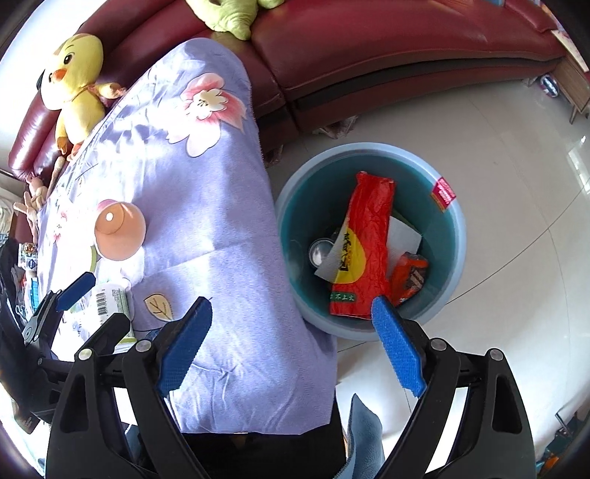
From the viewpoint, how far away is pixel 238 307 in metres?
0.189

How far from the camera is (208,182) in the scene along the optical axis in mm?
224

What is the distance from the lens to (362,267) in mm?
291

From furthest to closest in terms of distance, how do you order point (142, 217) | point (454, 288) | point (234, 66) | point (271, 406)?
point (234, 66), point (142, 217), point (454, 288), point (271, 406)

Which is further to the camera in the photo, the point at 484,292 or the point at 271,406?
the point at 484,292

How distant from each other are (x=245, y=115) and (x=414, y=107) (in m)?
0.742

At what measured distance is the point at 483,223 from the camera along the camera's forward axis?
1.816 ft

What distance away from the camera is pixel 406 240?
321mm

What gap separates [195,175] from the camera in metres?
0.236

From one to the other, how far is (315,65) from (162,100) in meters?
0.327

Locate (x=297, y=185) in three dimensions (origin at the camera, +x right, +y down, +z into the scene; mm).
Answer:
(3, -67, 275)

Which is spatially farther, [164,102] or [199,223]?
[164,102]

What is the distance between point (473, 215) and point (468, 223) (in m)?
0.036

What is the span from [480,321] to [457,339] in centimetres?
9.7

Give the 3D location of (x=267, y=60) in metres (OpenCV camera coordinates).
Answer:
(-0.061, -0.401, 0.392)

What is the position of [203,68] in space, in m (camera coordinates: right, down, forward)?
(-0.149, -0.281, 0.275)

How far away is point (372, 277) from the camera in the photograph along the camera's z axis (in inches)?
11.25

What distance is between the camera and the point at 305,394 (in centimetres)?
16.4

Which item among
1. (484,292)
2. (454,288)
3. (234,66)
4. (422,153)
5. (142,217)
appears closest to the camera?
(454,288)

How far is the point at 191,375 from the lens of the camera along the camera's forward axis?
0.619 feet

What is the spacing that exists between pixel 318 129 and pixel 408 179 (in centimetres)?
51.1

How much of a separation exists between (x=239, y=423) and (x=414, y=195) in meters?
0.350
